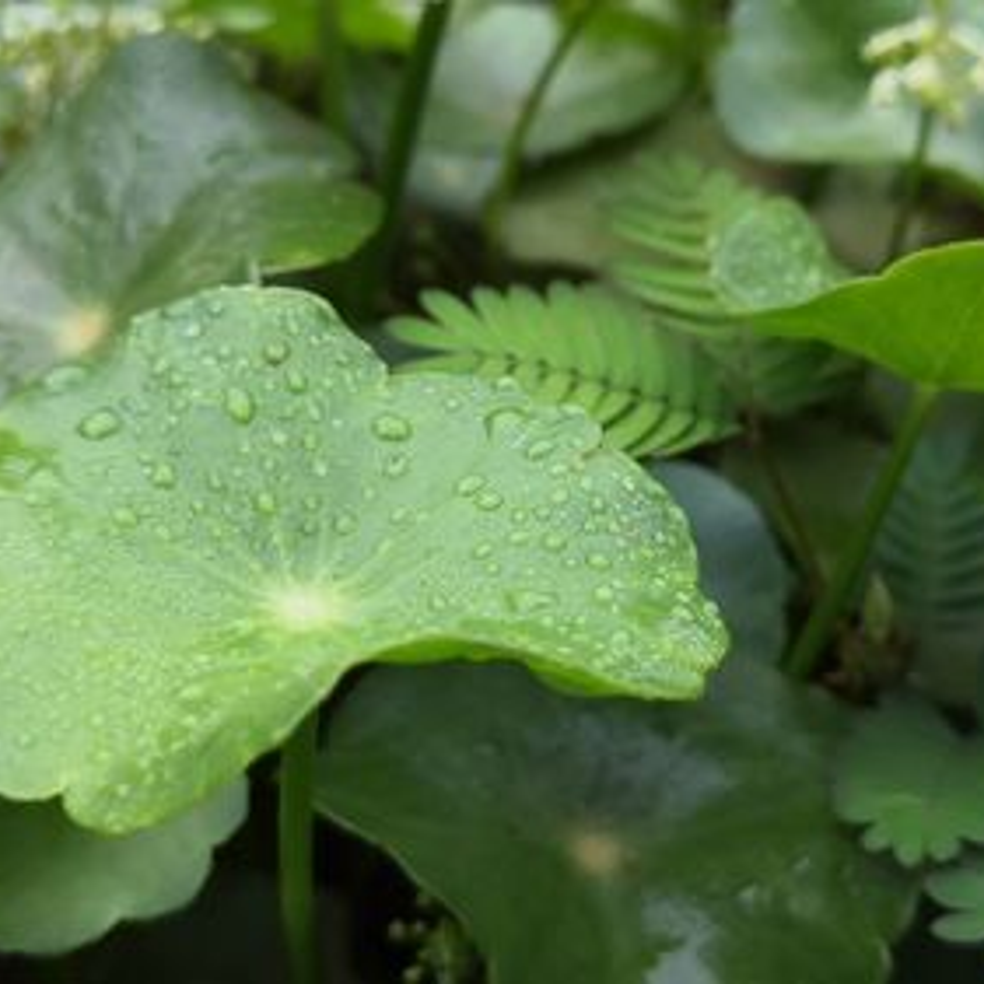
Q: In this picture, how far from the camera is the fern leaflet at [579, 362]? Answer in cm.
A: 23.4
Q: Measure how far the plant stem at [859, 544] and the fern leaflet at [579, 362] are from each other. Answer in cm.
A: 2.3
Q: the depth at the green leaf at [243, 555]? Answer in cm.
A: 20.0
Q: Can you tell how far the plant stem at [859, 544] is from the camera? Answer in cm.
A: 23.1
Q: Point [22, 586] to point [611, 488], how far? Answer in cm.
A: 3.5
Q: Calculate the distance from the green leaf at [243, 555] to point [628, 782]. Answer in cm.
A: 3.9
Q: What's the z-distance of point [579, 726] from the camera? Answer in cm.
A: 22.9
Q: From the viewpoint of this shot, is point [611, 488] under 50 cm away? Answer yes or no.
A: yes
